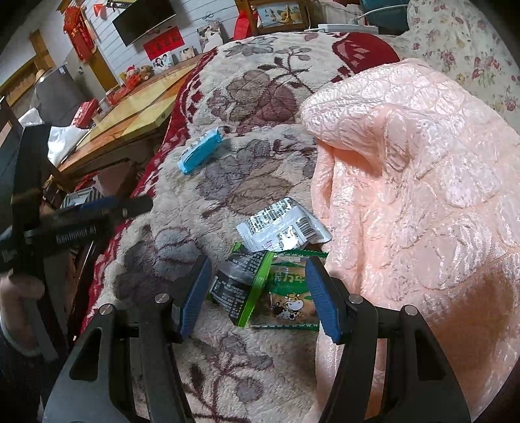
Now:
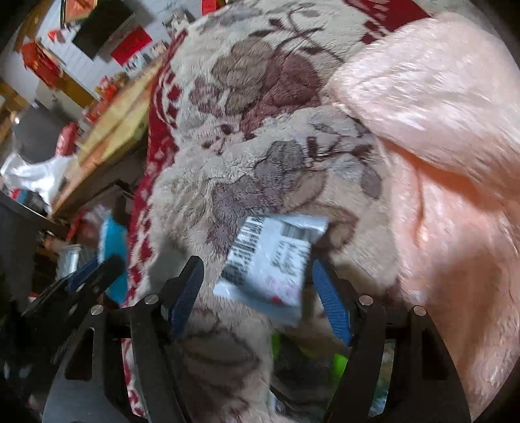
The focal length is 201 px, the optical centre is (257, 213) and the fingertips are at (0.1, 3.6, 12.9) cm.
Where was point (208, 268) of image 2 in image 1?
[192, 203]
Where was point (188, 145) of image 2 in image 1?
[197, 135]
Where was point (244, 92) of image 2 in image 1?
[244, 106]
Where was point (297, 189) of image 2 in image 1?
[261, 167]
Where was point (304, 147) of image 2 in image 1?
[271, 144]
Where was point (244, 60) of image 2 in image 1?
[250, 84]
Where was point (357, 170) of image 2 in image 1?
[302, 161]
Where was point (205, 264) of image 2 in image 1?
[191, 200]
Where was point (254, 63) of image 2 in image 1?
[256, 87]
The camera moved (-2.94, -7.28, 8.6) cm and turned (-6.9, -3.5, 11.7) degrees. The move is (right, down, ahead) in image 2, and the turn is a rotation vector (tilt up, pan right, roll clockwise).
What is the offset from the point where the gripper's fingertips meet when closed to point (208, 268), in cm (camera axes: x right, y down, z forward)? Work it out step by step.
In image 1: (192, 203)
Lens distortion: small
Corrected for the turn = (192, 203) rotated by (6.9, 3.5, -11.7) degrees = (202, 191)
Shift in y = 191 - 268 = -77 px
Pixels from centre = 191 - 213 = -22 px
Depth = (focal length × move down - pixels from centre × move ahead) / shift = (201 × (-7.28) - (-22) × 8.6) / (-77) = (-1463.28 - (-189.2)) / (-77) = -1274.08 / (-77) = 16.5 cm
Right of the camera ≈ -4.3 cm
Down from the camera ≈ 4.8 cm
Offset = (right, down, depth) - fingertips = (-4.3, 4.8, 16.5) - (0.1, 3.6, 12.9) = (-4.4, 1.2, 3.6) cm
Between the fingers? no
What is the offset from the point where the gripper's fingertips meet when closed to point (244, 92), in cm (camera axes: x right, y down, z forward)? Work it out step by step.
In image 1: (244, 106)
Lens distortion: too large to triangulate
Depth ≈ 22.0 cm
Right of the camera ≈ -1.7 cm
Down from the camera ≈ -15.2 cm
Offset = (right, down, depth) - fingertips = (-1.7, -15.2, 22.0) - (0.1, 3.6, 12.9) = (-1.8, -18.8, 9.1) cm
Between the fingers? no
